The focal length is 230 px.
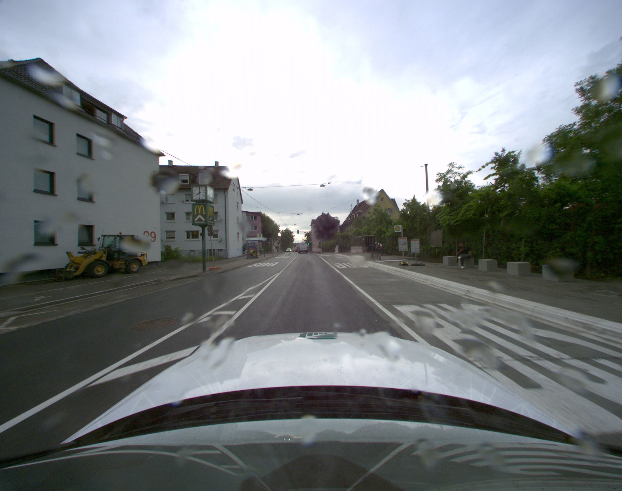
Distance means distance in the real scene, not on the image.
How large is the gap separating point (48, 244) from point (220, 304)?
14017 mm

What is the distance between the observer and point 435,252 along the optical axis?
18.5m

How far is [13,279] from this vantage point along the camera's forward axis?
11784mm

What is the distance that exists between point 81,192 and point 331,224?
181ft

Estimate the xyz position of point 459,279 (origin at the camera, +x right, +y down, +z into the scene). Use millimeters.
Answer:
(5393, 1316, 8733)

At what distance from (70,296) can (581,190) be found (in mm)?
21200

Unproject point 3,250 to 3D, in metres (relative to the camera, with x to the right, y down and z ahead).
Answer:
(-15.03, 0.31, 11.24)

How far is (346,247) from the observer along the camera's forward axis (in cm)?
4368

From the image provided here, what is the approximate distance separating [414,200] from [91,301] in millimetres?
24048

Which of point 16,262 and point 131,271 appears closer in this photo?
point 16,262

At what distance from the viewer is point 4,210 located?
11.3 m

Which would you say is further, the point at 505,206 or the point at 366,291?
the point at 505,206

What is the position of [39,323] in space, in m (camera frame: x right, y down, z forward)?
(-6.26, 1.78, 5.29)

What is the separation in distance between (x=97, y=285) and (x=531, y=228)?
19894 millimetres

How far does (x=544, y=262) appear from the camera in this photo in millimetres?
9670

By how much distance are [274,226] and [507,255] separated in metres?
60.0

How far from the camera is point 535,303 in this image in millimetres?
5196

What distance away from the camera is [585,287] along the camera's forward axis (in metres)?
6.61

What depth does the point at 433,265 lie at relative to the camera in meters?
13.6

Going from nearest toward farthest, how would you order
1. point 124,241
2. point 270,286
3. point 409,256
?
point 270,286, point 124,241, point 409,256

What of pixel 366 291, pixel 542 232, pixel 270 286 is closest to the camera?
pixel 366 291

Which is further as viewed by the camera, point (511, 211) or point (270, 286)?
point (511, 211)

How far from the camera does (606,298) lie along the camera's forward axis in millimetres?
5361
